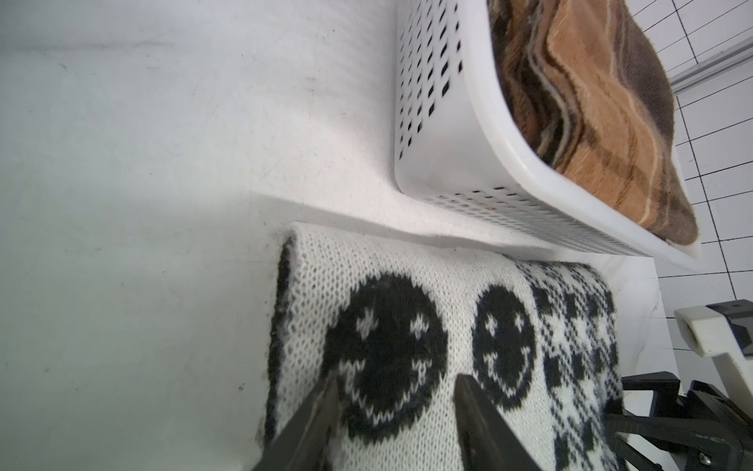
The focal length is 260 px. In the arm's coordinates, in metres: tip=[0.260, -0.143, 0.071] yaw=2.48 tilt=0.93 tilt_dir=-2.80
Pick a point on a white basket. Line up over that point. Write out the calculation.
White basket: pixel (469, 165)
Spot straight below the gripper: (368, 378)
Error right in the picture ≈ 0.035 m
Error up in the picture ≈ 0.085 m
Picture right, in the arm's axes = (cos(yaw), sin(yaw)) = (cos(2.48), sin(2.48)) = (-0.789, 0.614)
Picture up, in the arm's axes = (-sin(yaw), cos(yaw)) = (-0.614, -0.789)
Move = error right * picture right + error up * picture up = 0.035 * (-0.789, 0.614) + 0.085 * (-0.614, -0.789) = (-0.080, -0.046) m
Goal = tip + move = (0.260, -0.143) + (-0.080, -0.046) = (0.180, -0.189) m
Distance to move = sqrt((-0.080)^2 + (-0.046)^2) = 0.092 m
Lined up already (within 0.02 m)? 0.092 >= 0.02, so no
